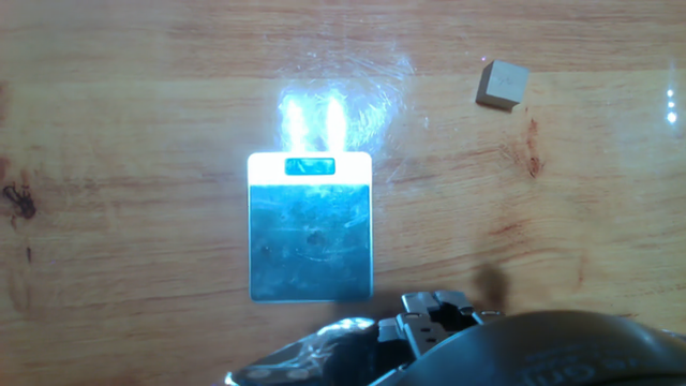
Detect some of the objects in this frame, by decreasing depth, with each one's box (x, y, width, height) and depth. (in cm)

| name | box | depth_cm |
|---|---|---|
| digital kitchen scale | [248, 152, 125, 150] | 41.1 |
| gray cube block | [476, 60, 54, 49] | 39.8 |

